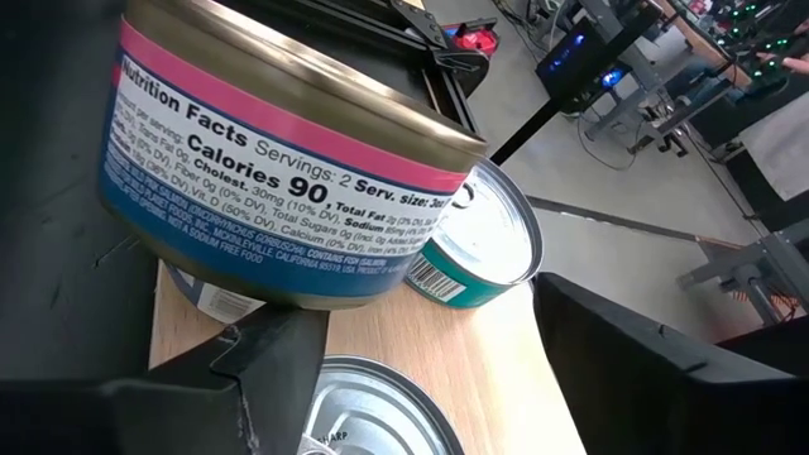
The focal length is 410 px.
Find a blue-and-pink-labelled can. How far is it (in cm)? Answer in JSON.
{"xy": [291, 164], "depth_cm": 6.7}
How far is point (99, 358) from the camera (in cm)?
16.0
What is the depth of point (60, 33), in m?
0.230
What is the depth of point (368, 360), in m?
0.134
